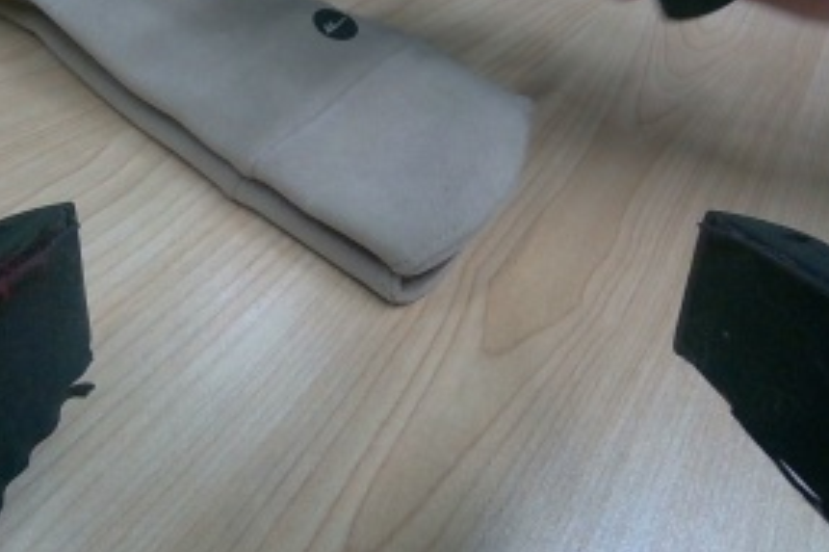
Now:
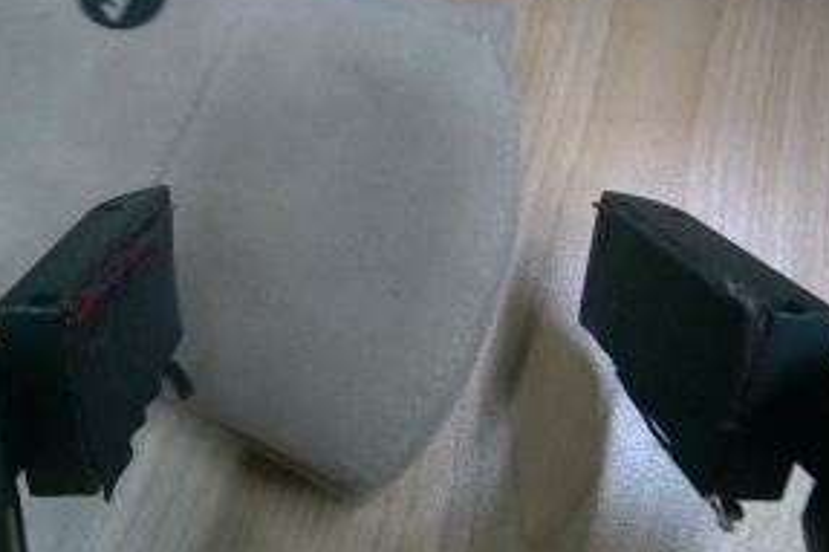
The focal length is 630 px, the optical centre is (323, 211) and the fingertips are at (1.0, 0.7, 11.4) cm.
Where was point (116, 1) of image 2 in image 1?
[331, 25]
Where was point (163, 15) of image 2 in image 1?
[352, 40]
